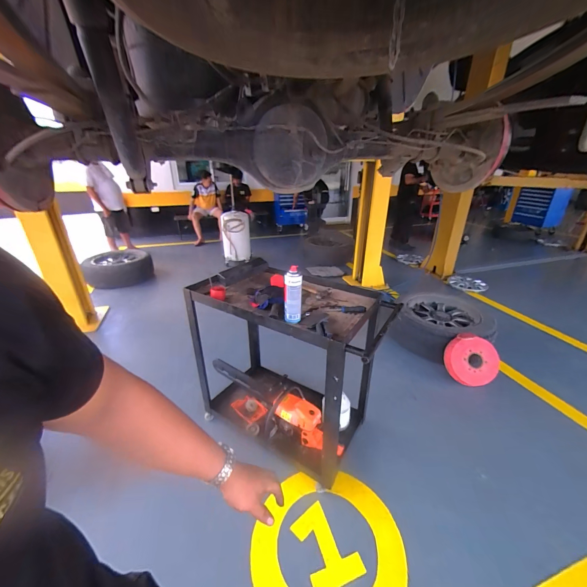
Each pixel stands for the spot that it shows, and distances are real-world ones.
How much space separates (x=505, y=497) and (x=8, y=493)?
6.004 ft

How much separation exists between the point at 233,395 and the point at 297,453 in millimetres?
519

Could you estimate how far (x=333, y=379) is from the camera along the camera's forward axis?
971mm

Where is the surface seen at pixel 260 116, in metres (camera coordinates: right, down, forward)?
(-0.094, -0.512, 0.806)

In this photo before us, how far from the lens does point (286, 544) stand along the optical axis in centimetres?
111.0

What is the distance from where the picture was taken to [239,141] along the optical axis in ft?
2.822

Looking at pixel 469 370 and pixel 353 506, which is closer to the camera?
pixel 353 506

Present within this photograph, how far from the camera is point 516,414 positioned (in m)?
1.626

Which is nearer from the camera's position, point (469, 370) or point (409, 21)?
point (409, 21)

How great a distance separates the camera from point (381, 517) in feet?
3.868

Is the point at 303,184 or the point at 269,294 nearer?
the point at 303,184

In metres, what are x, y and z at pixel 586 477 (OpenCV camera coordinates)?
(1.388, 0.872, 1.321)

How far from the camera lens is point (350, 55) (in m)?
0.565

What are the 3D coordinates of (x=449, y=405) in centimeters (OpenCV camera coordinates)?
(97.5, 70.4, 174.3)

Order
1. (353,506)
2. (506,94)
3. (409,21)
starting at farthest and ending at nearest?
(353,506) > (506,94) > (409,21)

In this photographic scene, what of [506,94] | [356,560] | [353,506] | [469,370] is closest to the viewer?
[506,94]

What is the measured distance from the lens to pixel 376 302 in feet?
4.000

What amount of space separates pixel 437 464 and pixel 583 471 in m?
0.655

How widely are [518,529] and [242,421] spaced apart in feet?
4.326

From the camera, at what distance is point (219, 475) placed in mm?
466

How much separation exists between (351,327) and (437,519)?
1012mm

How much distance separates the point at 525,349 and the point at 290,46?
91.92 inches

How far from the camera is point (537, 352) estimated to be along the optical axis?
197.1 cm
